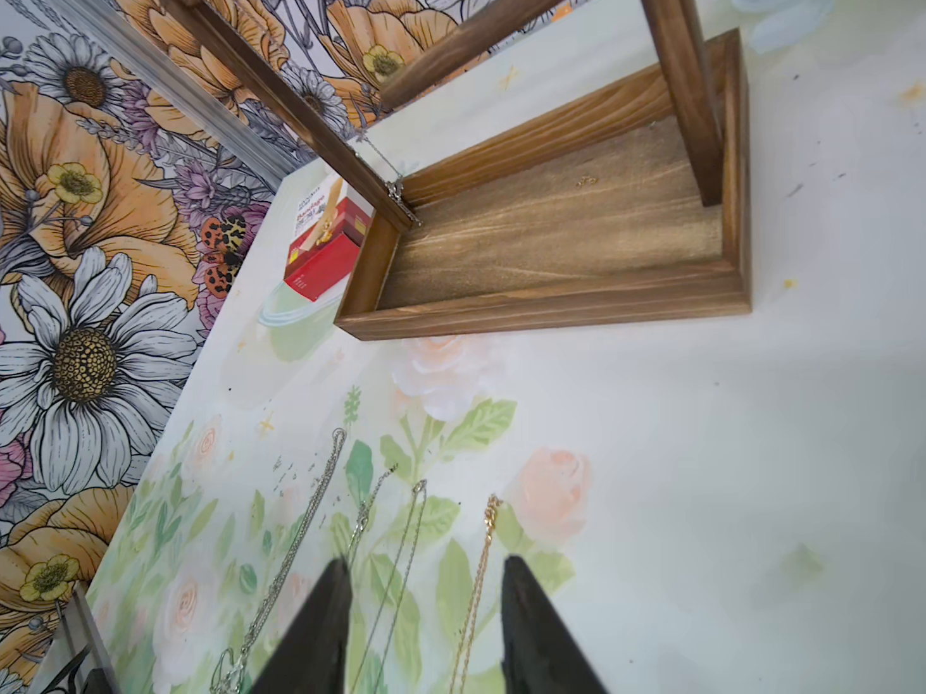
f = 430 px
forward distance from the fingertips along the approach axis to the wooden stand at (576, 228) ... 23.2 centimeters
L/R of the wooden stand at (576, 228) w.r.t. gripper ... right
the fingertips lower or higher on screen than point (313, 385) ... lower
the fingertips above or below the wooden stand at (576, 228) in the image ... below
